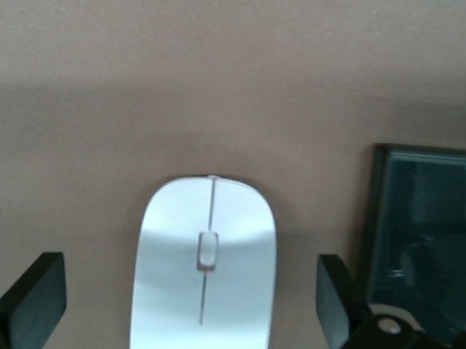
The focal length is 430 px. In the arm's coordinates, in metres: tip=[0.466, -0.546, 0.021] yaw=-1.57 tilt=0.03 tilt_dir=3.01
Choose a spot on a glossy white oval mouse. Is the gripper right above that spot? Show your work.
Glossy white oval mouse: pixel (205, 284)
Going straight down, the gripper lands at: (192, 276)
Offset right in the picture ≈ 0.006 m
Offset up in the picture ≈ -0.003 m
Picture right, in the arm's axes = (cos(yaw), sin(yaw)) = (cos(-1.57), sin(-1.57)) = (0.001, -1.000)
Picture up, in the arm's axes = (-sin(yaw), cos(yaw)) = (1.000, 0.001)
Move = offset right × picture right + offset up × picture up = 0.006 × (0.001, -1.000) + (-0.003) × (1.000, 0.001) = (-0.003, -0.006) m
New position = tip + move = (0.466, -0.546) + (-0.003, -0.006) = (0.463, -0.552) m
Distance to move = √((-0.003)² + (-0.006)²) = 0.007 m
Lined up (within 0.02 m)? 0.007 < 0.02, so yes
